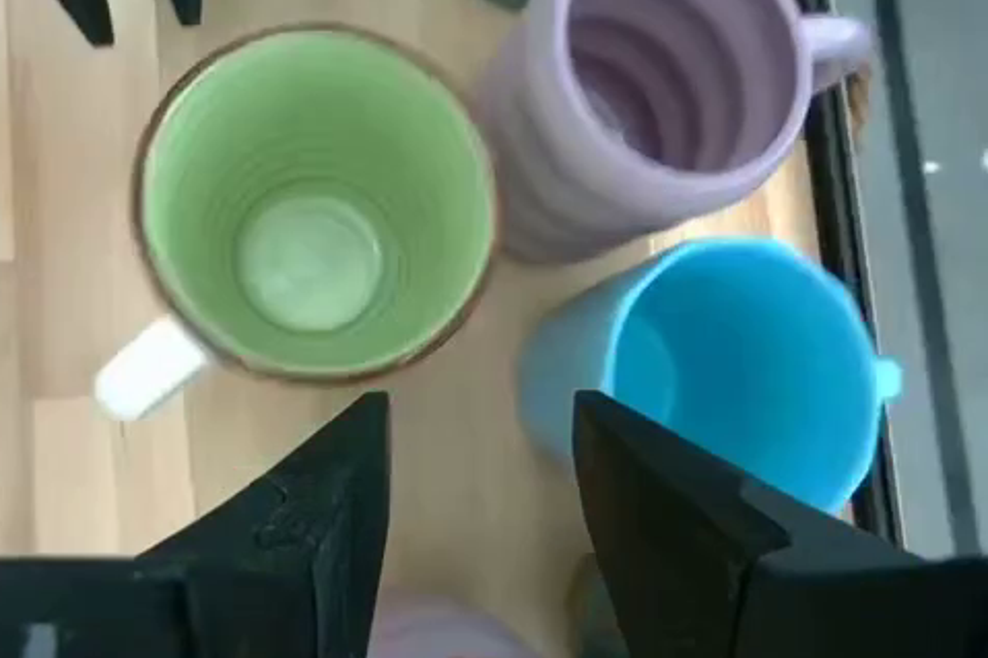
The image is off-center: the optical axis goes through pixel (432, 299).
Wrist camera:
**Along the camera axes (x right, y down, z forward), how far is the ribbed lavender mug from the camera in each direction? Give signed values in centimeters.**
(7.9, -8.0, 22.3)

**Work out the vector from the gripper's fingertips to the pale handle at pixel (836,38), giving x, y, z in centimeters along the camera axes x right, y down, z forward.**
(11.3, -9.9, 9.3)

